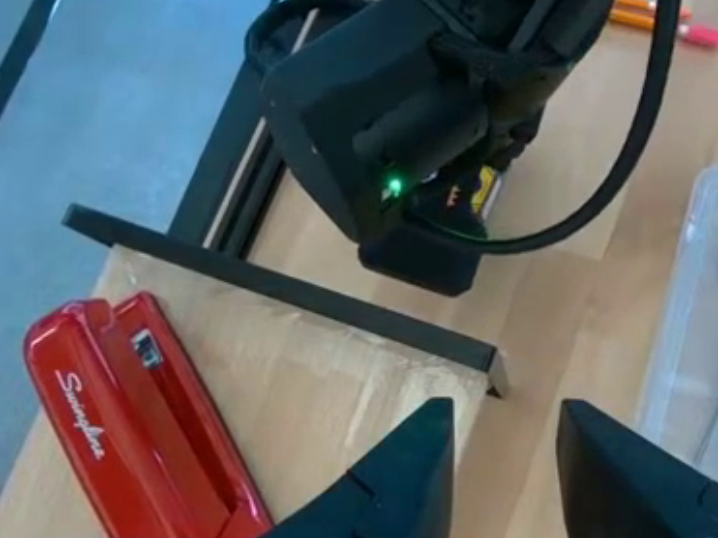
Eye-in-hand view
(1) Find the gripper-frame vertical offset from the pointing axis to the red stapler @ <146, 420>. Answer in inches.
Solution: down: 2.4 inches
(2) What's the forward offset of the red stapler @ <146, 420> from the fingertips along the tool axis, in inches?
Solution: ~4.4 inches
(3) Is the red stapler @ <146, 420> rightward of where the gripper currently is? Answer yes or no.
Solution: no
